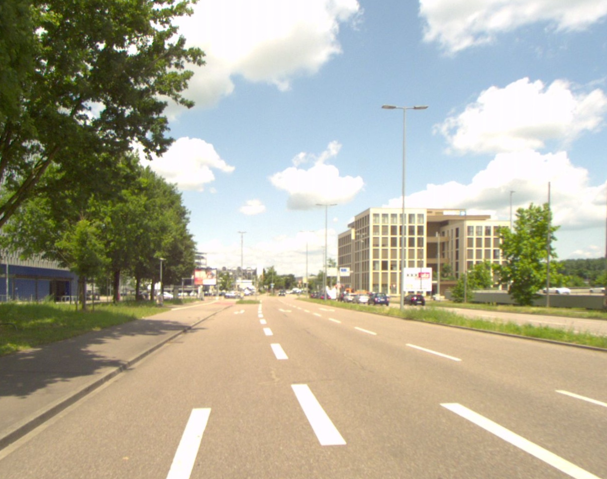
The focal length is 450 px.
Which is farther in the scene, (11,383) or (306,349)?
(306,349)

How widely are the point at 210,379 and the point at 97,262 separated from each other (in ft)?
57.3

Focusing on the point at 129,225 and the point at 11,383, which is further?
the point at 129,225

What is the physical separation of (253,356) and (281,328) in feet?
27.0

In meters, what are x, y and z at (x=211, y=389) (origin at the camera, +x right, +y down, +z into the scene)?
(-1.67, 2.65, 7.57)

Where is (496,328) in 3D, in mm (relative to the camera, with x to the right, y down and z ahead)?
(6503, 3192, 16467)

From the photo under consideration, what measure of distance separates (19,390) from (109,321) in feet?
40.8

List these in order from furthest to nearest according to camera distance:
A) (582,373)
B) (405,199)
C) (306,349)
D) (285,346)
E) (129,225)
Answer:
(129,225) → (405,199) → (285,346) → (306,349) → (582,373)

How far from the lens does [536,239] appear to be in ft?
155

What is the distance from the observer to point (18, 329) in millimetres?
15274

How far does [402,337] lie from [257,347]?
5.14 metres

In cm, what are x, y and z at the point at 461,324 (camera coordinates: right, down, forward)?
(581, 330, 1785)

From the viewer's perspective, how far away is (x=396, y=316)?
82.8 feet

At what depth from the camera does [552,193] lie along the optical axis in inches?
1761

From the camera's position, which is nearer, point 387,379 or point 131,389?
point 131,389

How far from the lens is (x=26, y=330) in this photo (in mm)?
15400

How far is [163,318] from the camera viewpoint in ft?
80.3

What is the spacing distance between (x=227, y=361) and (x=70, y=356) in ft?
13.0

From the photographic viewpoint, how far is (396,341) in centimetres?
1441

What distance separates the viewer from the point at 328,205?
57.8m

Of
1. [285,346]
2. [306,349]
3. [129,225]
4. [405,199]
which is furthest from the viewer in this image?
[129,225]

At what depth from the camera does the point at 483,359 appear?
10827 millimetres

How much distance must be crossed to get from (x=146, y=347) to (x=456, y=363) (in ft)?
27.4
